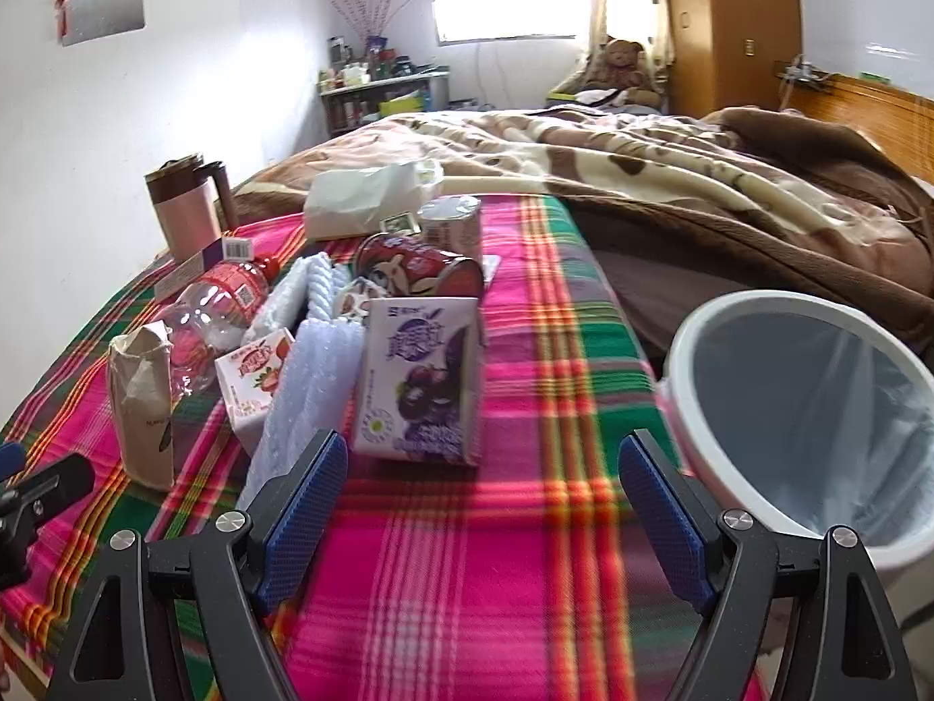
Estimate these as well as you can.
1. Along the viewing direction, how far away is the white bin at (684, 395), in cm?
roughly 20.3 centimetres
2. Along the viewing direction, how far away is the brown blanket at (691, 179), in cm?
roughly 61.1 centimetres
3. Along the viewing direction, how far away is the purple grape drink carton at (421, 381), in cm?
roughly 16.8 centimetres
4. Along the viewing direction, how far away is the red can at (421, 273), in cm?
roughly 24.8 centimetres
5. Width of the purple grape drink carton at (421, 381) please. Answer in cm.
roughly 5.2 centimetres
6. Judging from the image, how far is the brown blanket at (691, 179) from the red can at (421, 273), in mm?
roughly 583 millimetres
